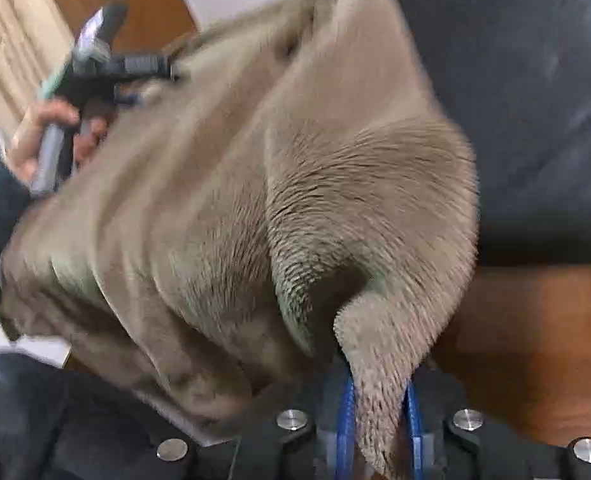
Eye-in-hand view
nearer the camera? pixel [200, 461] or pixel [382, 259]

pixel [200, 461]

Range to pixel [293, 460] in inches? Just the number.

2.8

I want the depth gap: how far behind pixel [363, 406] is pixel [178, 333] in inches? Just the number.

3.3

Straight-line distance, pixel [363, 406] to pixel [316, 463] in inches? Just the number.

1.0

